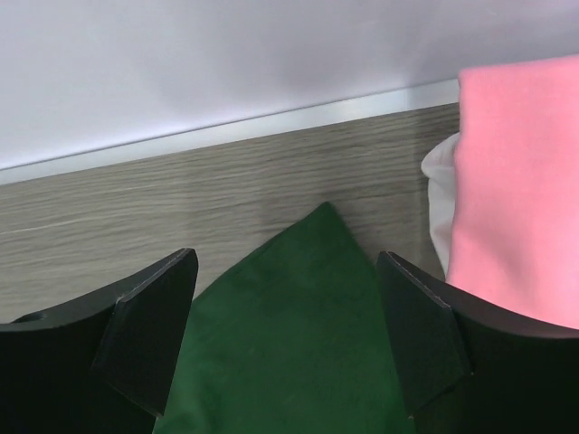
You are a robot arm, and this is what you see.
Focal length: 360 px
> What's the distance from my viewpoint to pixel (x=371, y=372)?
Somewhere near 7.6 inches.
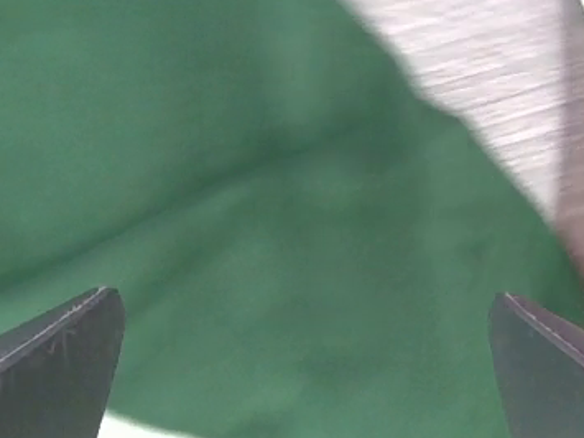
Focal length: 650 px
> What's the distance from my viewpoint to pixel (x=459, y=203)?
Somewhere near 9.0 inches.
